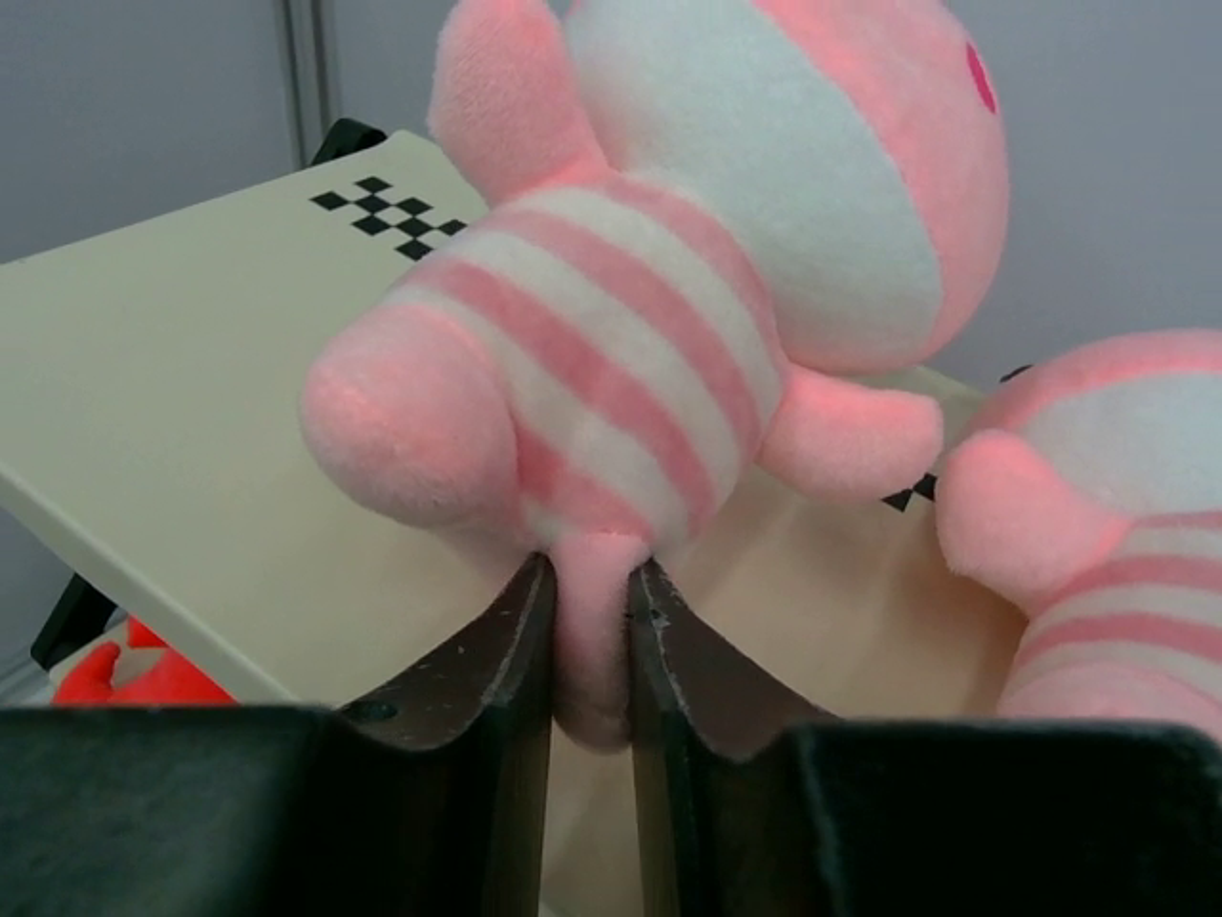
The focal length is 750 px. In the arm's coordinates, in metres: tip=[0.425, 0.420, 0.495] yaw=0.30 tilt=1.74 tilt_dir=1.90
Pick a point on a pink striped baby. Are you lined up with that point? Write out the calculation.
Pink striped baby: at (648, 285)
Spot straight below the gripper: (592, 566)
Gap right in the picture ≈ 0.001 m
Gap up in the picture ≈ 0.020 m
Picture right, in the arm's axes = (cos(yaw), sin(yaw)) = (cos(0.30), sin(0.30)) = (0.955, 0.296)
Picture up, in the arm's axes = (-sin(yaw), cos(yaw)) = (-0.296, 0.955)
Move = gap right × picture right + gap up × picture up = 0.001 × (0.955, 0.296) + 0.020 × (-0.296, 0.955) = (-0.005, 0.019) m
Target = tip + move = (0.425, 0.420) + (-0.005, 0.019) = (0.420, 0.439) m
Distance to move = √((-0.005)² + 0.019²) = 0.01965 m
Lined up (within 0.02 m)? 0.01965 < 0.02, so yes
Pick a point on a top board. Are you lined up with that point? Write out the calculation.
Top board: at (172, 459)
Spot straight below the gripper: (592, 566)
Gap right in the picture ≈ -0.109 m
Gap up in the picture ≈ 0.055 m
Picture right, in the arm's axes = (cos(yaw), sin(yaw)) = (cos(0.30), sin(0.30)) = (0.955, 0.296)
Picture up, in the arm's axes = (-sin(yaw), cos(yaw)) = (-0.296, 0.955)
Move = gap right × picture right + gap up × picture up = -0.109 × (0.955, 0.296) + 0.055 × (-0.296, 0.955) = (-0.120, 0.020) m
Target = tip + move = (0.425, 0.420) + (-0.120, 0.020) = (0.305, 0.440) m
Distance to move = √((-0.120)² + 0.020²) = 0.122 m
Lined up (within 0.02 m)? 0.122 ≥ 0.02, so no
